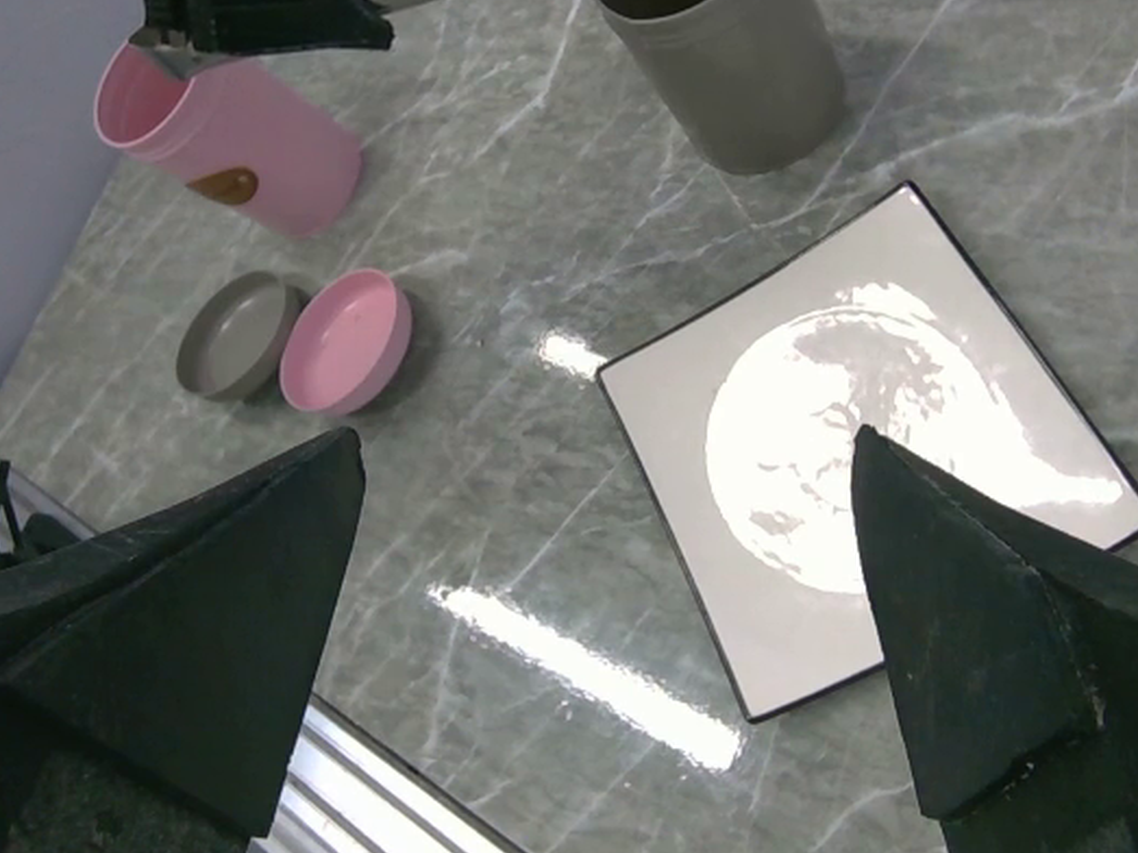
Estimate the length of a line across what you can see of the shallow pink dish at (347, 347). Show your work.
Physical size: about 11.0 cm
Edge pixels: (314, 412), (383, 274)
Apparent size = sqrt((383 - 314)^2 + (412 - 274)^2) = 154 px
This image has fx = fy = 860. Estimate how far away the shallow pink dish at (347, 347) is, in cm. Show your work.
Depth = focal length * physical size / apparent size = 860 * 11.0 / 154 = 61.4 cm
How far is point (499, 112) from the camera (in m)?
0.650
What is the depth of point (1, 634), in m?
0.066
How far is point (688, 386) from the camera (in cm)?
49.8
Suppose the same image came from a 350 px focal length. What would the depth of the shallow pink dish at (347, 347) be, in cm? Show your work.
Depth = focal length * physical size / apparent size = 350 * 11.0 / 154 = 25.0 cm
